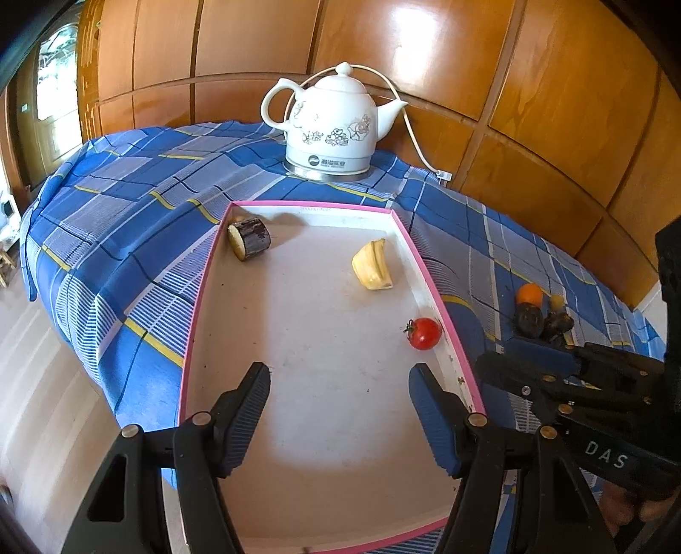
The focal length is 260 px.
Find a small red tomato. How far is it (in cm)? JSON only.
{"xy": [424, 331], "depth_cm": 19.1}
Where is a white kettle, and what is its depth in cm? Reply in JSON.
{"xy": [334, 125], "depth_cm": 31.9}
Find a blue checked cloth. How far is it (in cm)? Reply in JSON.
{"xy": [119, 229], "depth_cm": 22.8}
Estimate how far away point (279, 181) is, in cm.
36.1
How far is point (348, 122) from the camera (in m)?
0.318
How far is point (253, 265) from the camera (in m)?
0.236
